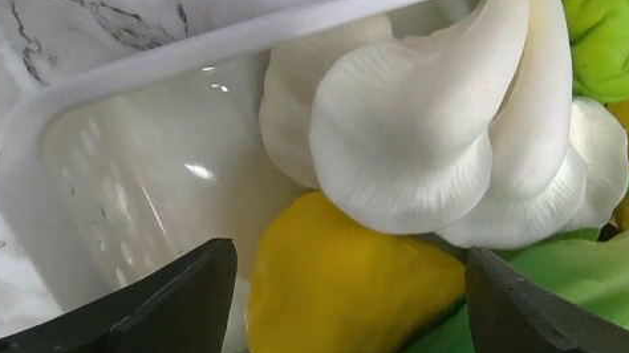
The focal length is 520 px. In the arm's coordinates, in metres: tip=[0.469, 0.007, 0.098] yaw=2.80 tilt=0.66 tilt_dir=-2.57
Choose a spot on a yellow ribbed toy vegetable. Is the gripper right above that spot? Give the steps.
Yellow ribbed toy vegetable: pixel (343, 292)
Where the gripper would land: (301, 209)
Error right in the image ~ 0.005 m
Error up in the image ~ -0.023 m
Image right, in the arm's axes = (cos(yaw), sin(yaw)) = (cos(2.80), sin(2.80)) = (-0.942, 0.335)
Image up, in the arm's axes = (-sin(yaw), cos(yaw)) = (-0.335, -0.942)
Move = error right * image right + error up * image up = 0.005 * (-0.942, 0.335) + (-0.023) * (-0.335, -0.942) = (0.003, 0.023) m
New position = tip + move = (0.469, 0.007) + (0.003, 0.023) = (0.472, 0.030) m
Length of the move = sqrt(0.003**2 + 0.023**2) = 0.023 m
Lined up (within 0.02 m)? 0.023 >= 0.02, so no
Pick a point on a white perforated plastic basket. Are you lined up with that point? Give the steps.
White perforated plastic basket: pixel (130, 163)
Where the gripper would land: (301, 209)
Error right in the image ~ -0.052 m
Error up in the image ~ 0.013 m
Image right, in the arm's axes = (cos(yaw), sin(yaw)) = (cos(2.80), sin(2.80)) = (-0.942, 0.335)
Image up, in the arm's axes = (-sin(yaw), cos(yaw)) = (-0.335, -0.942)
Move = error right * image right + error up * image up = -0.052 * (-0.942, 0.335) + 0.013 * (-0.335, -0.942) = (0.045, -0.030) m
New position = tip + move = (0.469, 0.007) + (0.045, -0.030) = (0.514, -0.023) m
Length of the move = sqrt(0.045**2 + (-0.030)**2) = 0.054 m
Lined up (within 0.02 m)? 0.054 >= 0.02, so no
